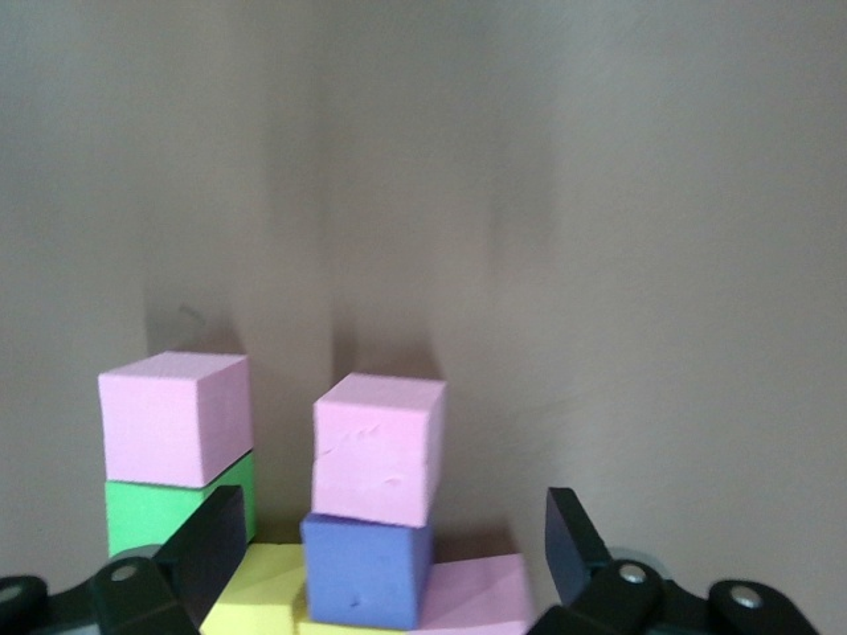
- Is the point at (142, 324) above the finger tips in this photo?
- Yes.
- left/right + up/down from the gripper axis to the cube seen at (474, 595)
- It's 37 millimeters right and 104 millimeters down.
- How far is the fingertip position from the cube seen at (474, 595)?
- 161 millimeters away.
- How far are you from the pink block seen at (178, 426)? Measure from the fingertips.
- 164 millimeters away.
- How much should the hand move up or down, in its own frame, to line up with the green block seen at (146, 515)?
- Move the gripper 54 millimeters down.
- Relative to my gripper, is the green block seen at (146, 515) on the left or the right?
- Going by the photo, left.
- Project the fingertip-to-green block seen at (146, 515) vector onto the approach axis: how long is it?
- 111 millimeters ahead.
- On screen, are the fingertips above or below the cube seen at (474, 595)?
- In the image, the fingertips are above the cube seen at (474, 595).
